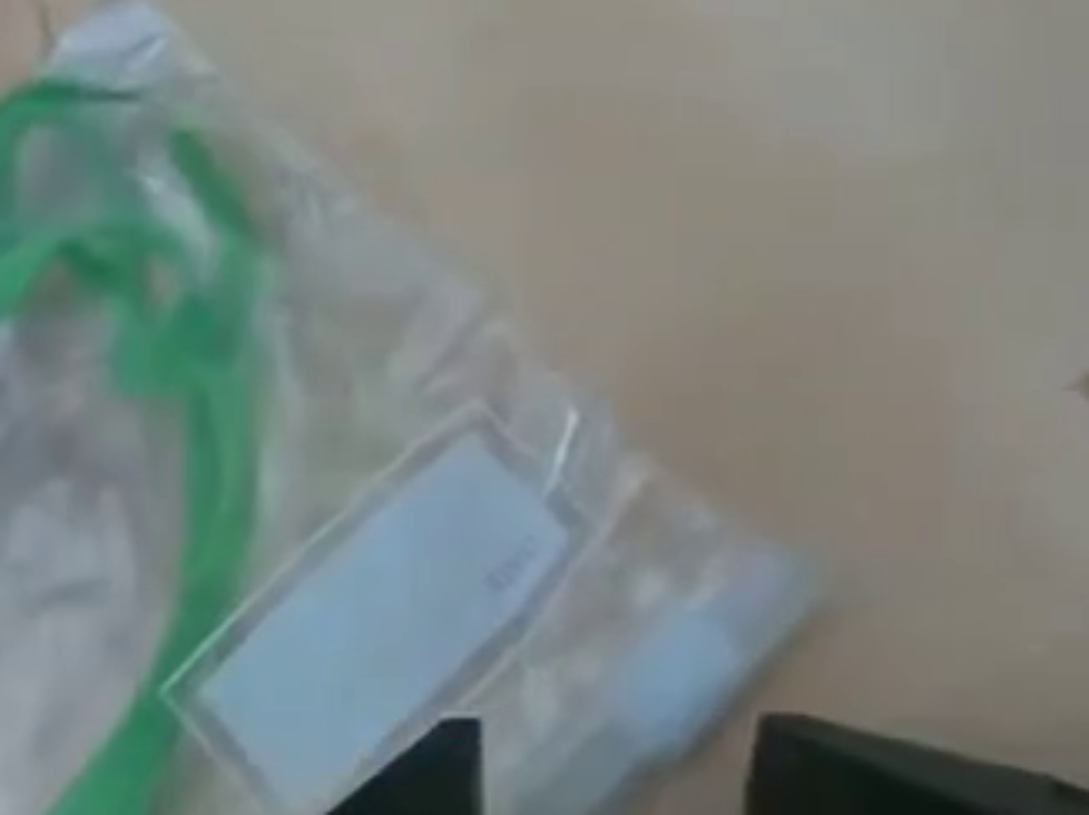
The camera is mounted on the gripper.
Question: Along whichever side is longest, how long is the white label at pixel <385, 626>? (Unit: cm)
Answer: 5

Question: distance from camera to the white label at pixel <385, 626>? (Unit: cm)
Answer: 13

